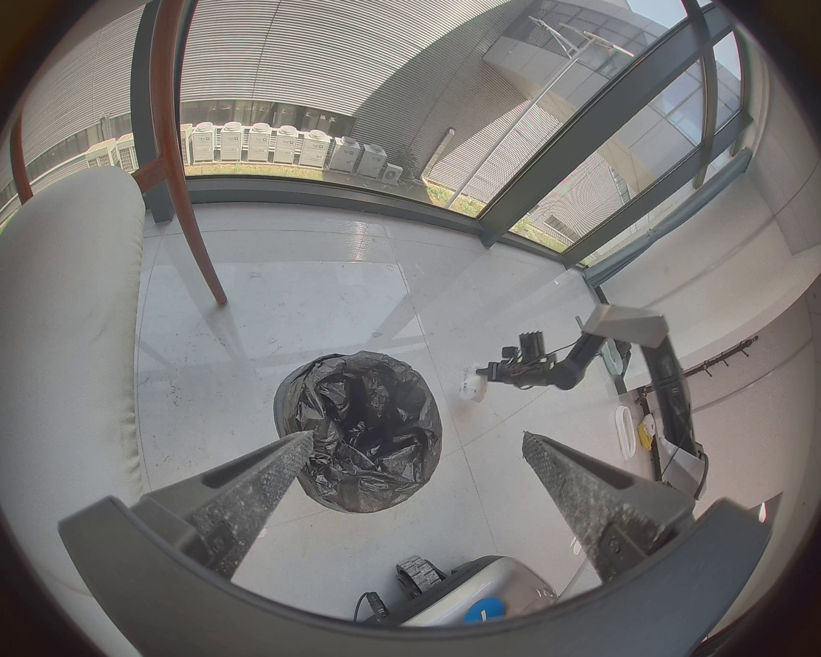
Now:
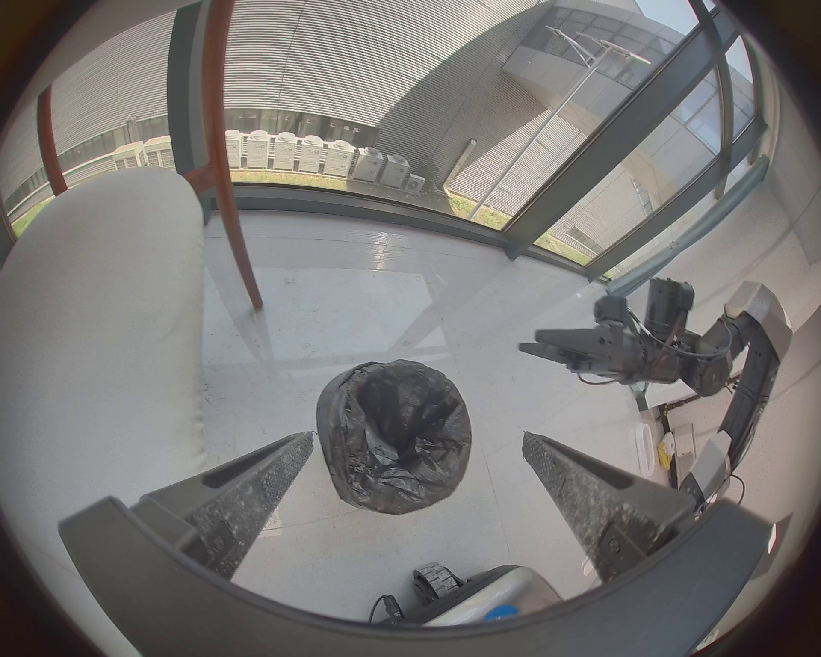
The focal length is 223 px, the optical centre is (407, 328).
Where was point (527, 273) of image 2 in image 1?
[503, 261]
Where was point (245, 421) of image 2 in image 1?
[214, 422]
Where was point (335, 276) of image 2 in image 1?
[302, 267]
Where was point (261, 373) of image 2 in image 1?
[228, 371]
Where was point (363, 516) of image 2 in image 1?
[341, 514]
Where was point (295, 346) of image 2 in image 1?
[262, 341]
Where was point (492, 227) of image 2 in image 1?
[469, 215]
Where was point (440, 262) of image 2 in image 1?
[413, 250]
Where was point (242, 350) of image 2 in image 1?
[208, 349]
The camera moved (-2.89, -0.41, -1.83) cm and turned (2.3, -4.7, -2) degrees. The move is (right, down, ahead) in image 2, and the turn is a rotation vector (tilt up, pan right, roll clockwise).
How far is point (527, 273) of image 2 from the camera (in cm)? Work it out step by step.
In image 1: (503, 261)
Lens distortion: too large to triangulate
Depth by eye ~ 122.1 cm
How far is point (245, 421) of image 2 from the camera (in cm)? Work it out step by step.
In image 1: (214, 422)
Lens distortion: too large to triangulate
Depth by eye ~ 39.7 cm
